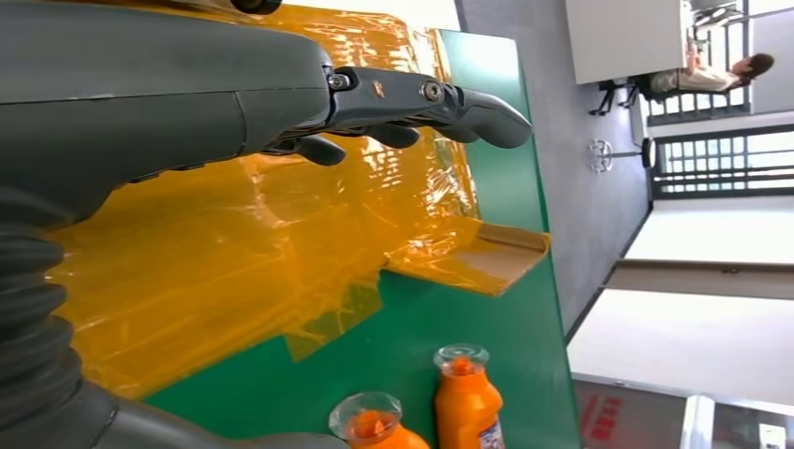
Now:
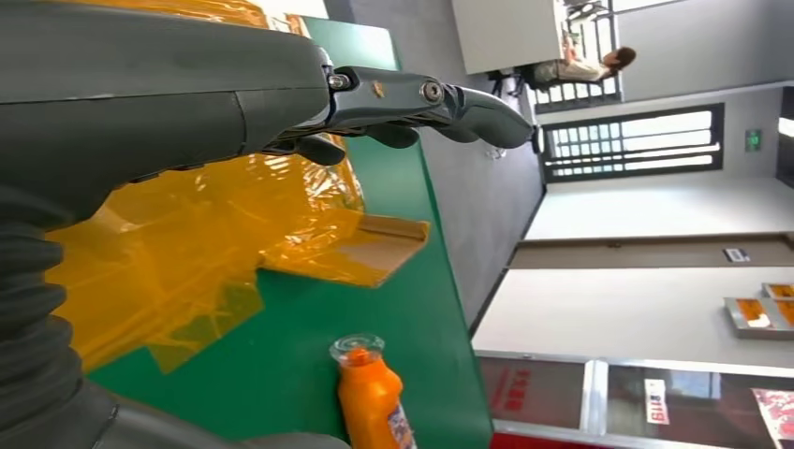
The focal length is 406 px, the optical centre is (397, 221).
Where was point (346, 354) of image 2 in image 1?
[449, 361]
